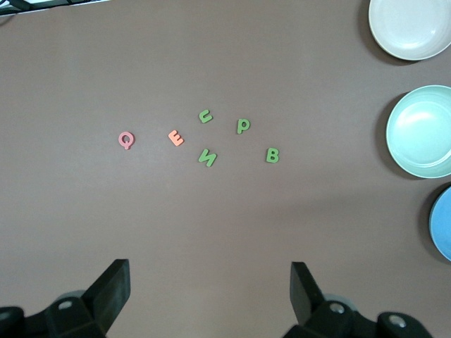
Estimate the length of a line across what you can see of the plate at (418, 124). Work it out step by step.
Physical size ≈ 18.9 cm
Edges: (418, 88), (418, 176)
Size in pixels = 176 - 88 = 88 px
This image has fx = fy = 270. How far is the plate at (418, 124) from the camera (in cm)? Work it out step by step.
Depth = focal length · physical size / size in pixels = 270 · 18.9 / 88 = 58.0 cm
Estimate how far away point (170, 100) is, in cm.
60.2
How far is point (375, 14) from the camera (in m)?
0.578
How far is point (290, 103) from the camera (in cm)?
60.1
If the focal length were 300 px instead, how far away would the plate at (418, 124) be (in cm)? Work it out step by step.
Depth = focal length · physical size / size in pixels = 300 · 18.9 / 88 = 64.4 cm
